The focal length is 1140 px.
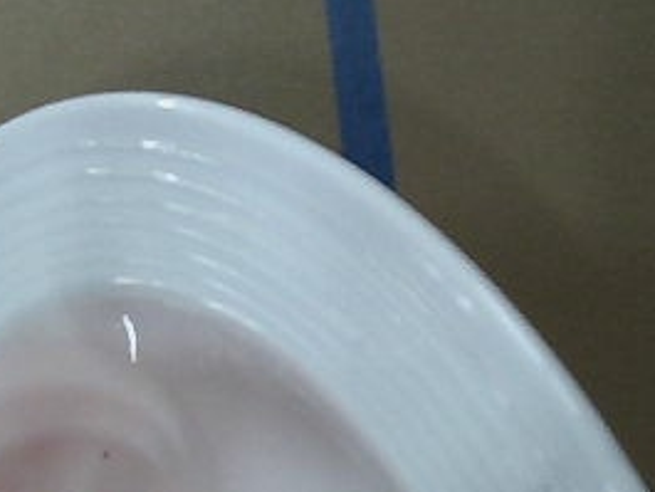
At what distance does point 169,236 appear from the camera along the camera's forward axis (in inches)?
6.73

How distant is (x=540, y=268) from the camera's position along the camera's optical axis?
0.535 ft

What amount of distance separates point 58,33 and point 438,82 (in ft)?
0.34

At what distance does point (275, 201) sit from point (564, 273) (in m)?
0.04

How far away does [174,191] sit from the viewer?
0.552 ft

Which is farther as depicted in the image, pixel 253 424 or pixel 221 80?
pixel 221 80

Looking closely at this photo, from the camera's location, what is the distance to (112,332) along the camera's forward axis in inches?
7.46

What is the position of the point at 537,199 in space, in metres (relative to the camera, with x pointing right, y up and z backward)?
(0.030, 0.007, -0.163)

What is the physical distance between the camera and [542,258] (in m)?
0.16

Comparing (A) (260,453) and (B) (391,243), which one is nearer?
(B) (391,243)

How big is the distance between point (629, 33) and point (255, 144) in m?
0.05

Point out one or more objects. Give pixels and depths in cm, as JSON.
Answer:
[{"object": "plate", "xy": [305, 300], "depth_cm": 15.3}]

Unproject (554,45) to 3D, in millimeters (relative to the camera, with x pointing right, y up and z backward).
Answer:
(32, 28, -162)

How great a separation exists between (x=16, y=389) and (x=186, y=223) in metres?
0.06

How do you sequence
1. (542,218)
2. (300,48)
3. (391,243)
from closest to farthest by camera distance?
(391,243) → (542,218) → (300,48)

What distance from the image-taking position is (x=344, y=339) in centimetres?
14.8

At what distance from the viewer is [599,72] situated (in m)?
0.16

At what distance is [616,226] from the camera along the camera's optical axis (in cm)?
15.5
